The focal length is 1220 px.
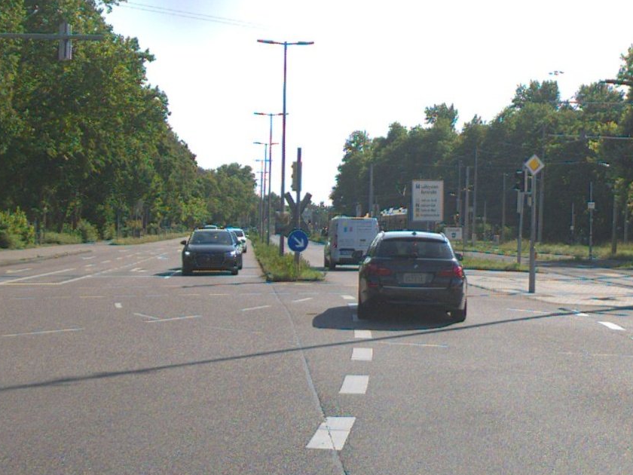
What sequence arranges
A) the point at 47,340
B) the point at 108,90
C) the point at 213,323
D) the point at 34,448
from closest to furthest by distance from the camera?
the point at 34,448, the point at 47,340, the point at 213,323, the point at 108,90

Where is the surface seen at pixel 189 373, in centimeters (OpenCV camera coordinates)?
(-136, 140, 1332)

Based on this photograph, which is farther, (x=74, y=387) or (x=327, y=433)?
(x=74, y=387)

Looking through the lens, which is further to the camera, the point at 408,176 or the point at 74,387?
the point at 408,176

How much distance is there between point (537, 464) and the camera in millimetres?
8247

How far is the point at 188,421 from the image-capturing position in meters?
9.96

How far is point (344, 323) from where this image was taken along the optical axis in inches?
806

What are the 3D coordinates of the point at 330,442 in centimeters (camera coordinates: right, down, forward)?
(11, 143, 893)

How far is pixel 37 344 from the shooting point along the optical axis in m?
16.7

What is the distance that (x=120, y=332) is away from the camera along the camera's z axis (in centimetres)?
1852

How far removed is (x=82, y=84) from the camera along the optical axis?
74303mm

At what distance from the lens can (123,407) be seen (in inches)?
425

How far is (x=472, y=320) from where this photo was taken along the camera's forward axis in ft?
70.7

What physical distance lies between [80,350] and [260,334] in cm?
324

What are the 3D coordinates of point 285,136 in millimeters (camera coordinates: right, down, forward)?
(-1275, -3907, 49916)

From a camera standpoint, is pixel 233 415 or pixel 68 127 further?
pixel 68 127

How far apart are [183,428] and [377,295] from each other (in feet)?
33.6

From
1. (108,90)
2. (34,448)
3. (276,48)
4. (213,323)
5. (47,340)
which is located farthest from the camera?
(108,90)

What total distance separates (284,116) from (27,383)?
37.9 m

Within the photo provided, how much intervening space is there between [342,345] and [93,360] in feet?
11.6

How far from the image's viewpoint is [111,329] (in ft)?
63.1

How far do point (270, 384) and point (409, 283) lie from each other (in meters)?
7.48

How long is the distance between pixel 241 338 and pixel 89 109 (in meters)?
56.8
